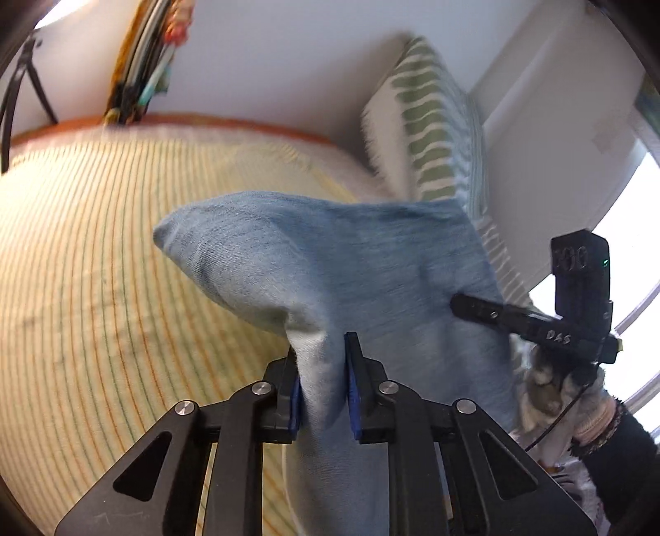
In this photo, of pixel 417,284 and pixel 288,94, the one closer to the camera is pixel 417,284.
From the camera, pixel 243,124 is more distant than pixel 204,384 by 10.6 in.
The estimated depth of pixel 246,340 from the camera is 6.8 in.
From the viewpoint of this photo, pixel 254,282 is 3.6 in away.
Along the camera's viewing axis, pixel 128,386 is 4.3 in out.
